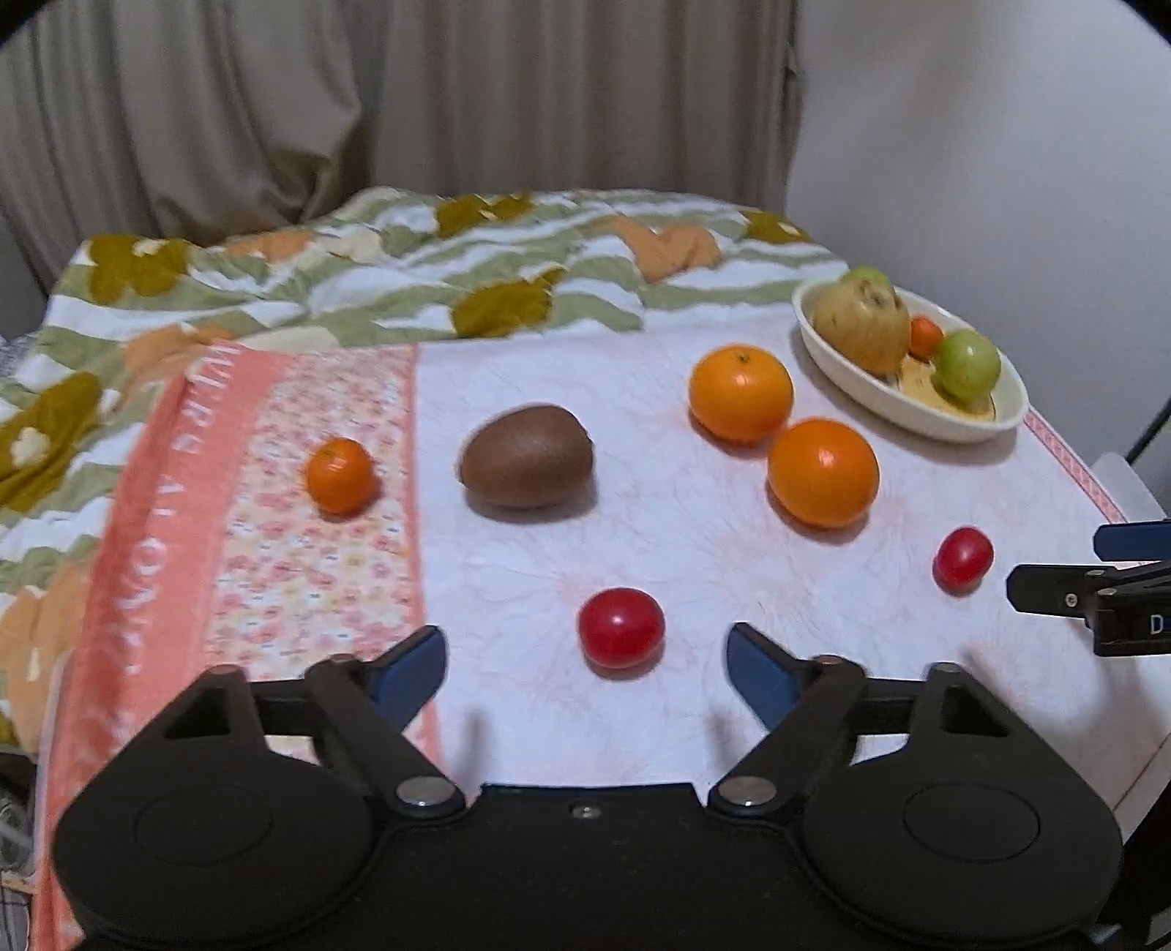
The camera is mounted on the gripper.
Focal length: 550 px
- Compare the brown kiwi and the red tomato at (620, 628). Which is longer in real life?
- The brown kiwi.
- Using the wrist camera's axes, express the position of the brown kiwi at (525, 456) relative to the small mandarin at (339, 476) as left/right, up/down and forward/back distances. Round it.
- 0.09 m to the right, 0.01 m up and 0.00 m back.
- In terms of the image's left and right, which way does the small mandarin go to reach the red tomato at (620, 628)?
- Right.
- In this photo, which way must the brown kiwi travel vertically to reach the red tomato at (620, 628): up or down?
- Down.
